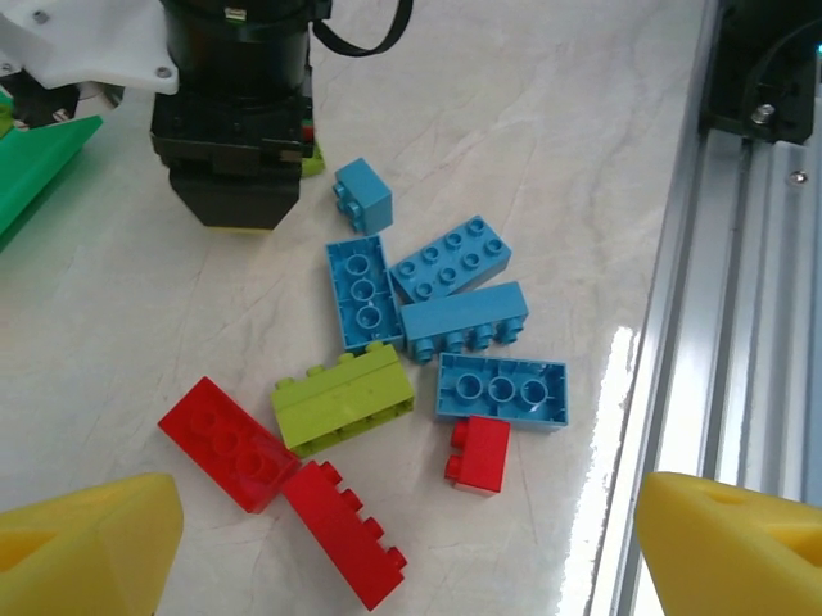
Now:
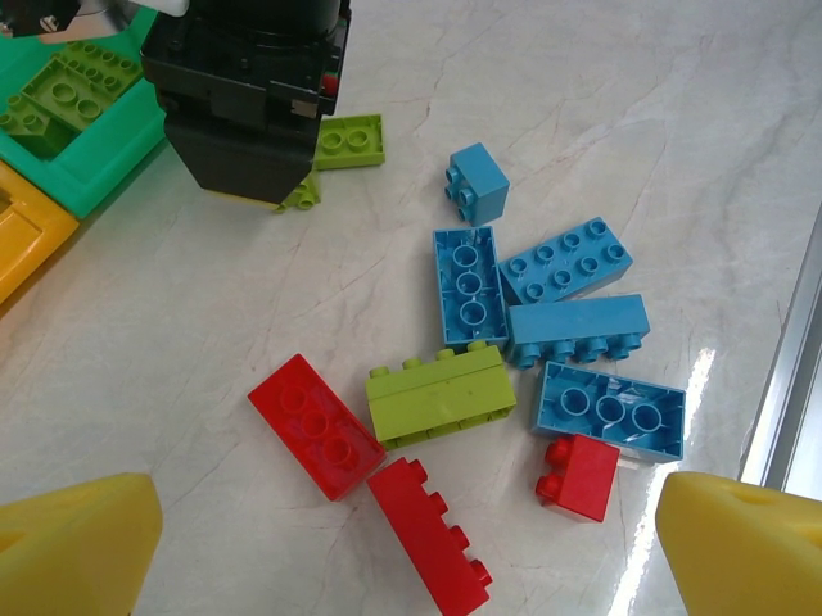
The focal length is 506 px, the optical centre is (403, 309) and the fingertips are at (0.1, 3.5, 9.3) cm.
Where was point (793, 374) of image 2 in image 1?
[662, 335]
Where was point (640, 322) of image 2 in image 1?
[519, 307]
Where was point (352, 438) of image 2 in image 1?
[264, 450]
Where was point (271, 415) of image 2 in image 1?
[183, 440]
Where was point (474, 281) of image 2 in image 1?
[368, 287]
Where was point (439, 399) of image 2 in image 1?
[342, 401]
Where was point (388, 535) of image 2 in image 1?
[308, 538]
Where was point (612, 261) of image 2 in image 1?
[492, 254]
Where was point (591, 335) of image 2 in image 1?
[478, 324]
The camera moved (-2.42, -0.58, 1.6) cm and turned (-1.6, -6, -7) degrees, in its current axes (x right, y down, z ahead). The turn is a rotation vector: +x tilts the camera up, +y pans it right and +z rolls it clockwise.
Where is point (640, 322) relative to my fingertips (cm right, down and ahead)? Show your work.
Match in image 1: (519, 307)
Lens distortion: small
Corrected for the turn = (519, 307) rotated by (1.6, 6, 7) degrees = (576, 311)
Parallax in x = 576 - 640 = -64 px
Pixels from centre = 576 - 403 = 173 px
Depth = (focal length * move right - pixels from centre * move ahead) / parallax = (506 * (-2.42) - 173 * 1.6) / (-64) = (-1224.52 - 276.8) / (-64) = -1501.32 / (-64) = 23.5 cm
Right of the camera = (x - centre x) * depth / focal length = (640 - 403) * 23.5 / 506 = 11.0 cm
Down from the camera = (y - centre y) * depth / focal length = (322 - 309) * 23.5 / 506 = 0.6 cm
Offset = (right, down, depth) - fingertips = (11.0, 0.6, 23.5) - (0.1, 3.5, 9.3) = (10.9, -2.9, 14.2) cm
If I closed now, would that point be between the fingertips? no
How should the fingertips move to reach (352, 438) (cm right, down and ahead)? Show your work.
Match in image 1: (264, 450)
Lens distortion: small
Corrected for the turn = (264, 450) rotated by (1.6, 6, 7) degrees = (306, 417)
Parallax in x = 306 - 352 = -46 px
Pixels from centre = 306 - 403 = -97 px
Depth = (focal length * move right - pixels from centre * move ahead) / parallax = (506 * (-2.42) - (-97) * 1.6) / (-46) = (-1224.52 - (-155.2)) / (-46) = -1069.32 / (-46) = 23.2 cm
Right of the camera = (x - centre x) * depth / focal length = (352 - 403) * 23.2 / 506 = -2.3 cm
Down from the camera = (y - centre y) * depth / focal length = (438 - 309) * 23.2 / 506 = 5.9 cm
Offset = (right, down, depth) - fingertips = (-2.3, 5.9, 23.2) - (0.1, 3.5, 9.3) = (-2.4, 2.4, 13.9) cm
If I closed now, would that point be between the fingertips? no
